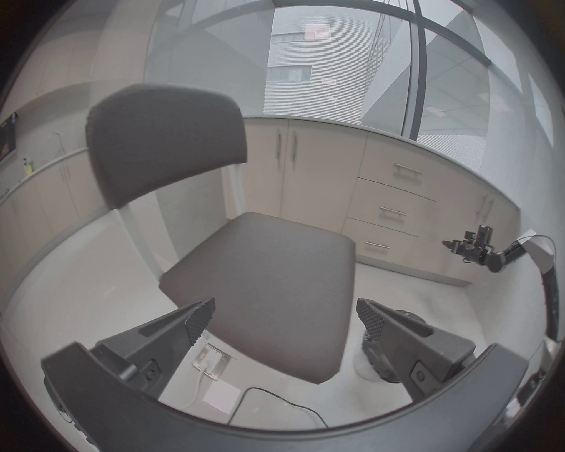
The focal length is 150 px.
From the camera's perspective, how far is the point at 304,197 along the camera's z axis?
82.1 cm

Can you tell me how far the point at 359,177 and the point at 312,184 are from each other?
0.777 feet

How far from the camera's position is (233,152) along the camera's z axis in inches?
14.86

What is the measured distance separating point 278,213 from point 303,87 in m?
1.034

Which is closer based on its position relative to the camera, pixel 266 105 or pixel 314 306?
pixel 314 306

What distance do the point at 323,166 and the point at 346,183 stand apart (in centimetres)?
14.1

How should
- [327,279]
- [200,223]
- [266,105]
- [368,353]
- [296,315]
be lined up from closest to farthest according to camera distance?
[296,315] < [327,279] < [368,353] < [200,223] < [266,105]

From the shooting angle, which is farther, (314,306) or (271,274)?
(271,274)

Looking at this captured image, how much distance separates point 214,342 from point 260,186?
0.815 meters

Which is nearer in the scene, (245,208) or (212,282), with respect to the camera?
(212,282)

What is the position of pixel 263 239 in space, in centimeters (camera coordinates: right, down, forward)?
(-4.9, 3.4, 38.5)

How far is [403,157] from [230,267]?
808 mm

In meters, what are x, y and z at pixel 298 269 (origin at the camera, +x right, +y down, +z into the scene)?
(0.032, 0.090, 0.306)

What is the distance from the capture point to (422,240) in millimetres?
689

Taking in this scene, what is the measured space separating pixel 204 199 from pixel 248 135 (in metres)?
0.435

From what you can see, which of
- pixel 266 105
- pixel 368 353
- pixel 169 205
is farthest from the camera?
pixel 266 105

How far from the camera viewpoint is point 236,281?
26.9 centimetres

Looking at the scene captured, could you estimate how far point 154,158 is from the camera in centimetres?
19.6

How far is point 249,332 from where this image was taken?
0.626 ft

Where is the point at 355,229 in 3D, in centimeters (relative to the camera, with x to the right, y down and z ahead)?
(40.7, 1.8, 81.2)

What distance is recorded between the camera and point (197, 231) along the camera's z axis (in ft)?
2.683

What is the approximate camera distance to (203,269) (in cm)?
28.7

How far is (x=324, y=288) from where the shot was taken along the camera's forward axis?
0.271 metres
